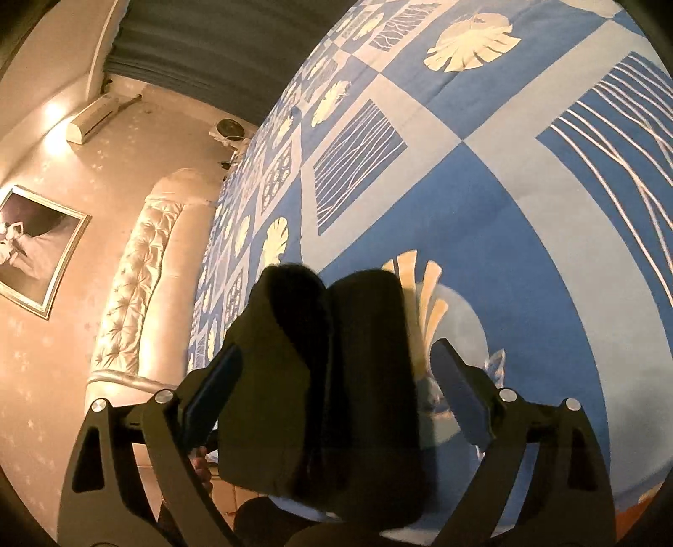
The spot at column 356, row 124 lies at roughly 323 millimeters from the camera.
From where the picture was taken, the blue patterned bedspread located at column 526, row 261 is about 112 millimeters away.
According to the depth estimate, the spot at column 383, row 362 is 145 millimeters from the camera.
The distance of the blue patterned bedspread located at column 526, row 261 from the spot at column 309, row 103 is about 690 millimeters.
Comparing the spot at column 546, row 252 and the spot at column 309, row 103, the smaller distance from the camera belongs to the spot at column 546, row 252.
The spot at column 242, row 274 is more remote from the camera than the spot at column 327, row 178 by 239 millimeters.
